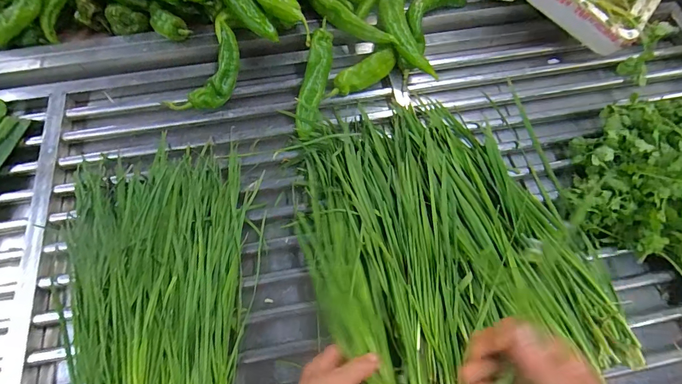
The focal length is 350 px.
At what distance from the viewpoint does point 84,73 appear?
611mm

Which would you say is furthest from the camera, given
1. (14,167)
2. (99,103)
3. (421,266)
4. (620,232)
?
(99,103)

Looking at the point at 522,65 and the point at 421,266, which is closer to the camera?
the point at 421,266

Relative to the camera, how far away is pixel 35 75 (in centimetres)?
59.8

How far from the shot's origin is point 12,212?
0.551m

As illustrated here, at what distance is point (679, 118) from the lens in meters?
0.508

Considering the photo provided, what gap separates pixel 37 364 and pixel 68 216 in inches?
7.61

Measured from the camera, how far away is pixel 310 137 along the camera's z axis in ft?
1.787

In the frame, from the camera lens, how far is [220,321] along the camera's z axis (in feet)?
1.411

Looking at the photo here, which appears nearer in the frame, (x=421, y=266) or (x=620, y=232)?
(x=421, y=266)

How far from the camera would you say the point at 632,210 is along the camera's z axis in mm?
469

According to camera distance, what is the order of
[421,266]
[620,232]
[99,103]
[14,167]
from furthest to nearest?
[99,103] → [14,167] → [620,232] → [421,266]

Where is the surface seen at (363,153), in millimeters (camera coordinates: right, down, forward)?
(33, -56, 509)

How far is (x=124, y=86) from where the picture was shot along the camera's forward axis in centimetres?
61.9

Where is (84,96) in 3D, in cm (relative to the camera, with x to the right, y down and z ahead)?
(-44.7, -16.6, 60.5)

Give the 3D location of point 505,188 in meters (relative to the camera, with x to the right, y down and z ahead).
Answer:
(0.236, -0.004, 0.500)

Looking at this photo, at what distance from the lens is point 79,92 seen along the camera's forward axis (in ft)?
1.973

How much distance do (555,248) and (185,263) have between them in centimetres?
48.3

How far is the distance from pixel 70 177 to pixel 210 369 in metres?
0.392

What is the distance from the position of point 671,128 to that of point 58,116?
3.086 feet

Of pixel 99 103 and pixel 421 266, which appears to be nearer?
pixel 421 266

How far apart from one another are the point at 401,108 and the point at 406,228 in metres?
0.233

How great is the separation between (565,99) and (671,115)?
14.6 centimetres
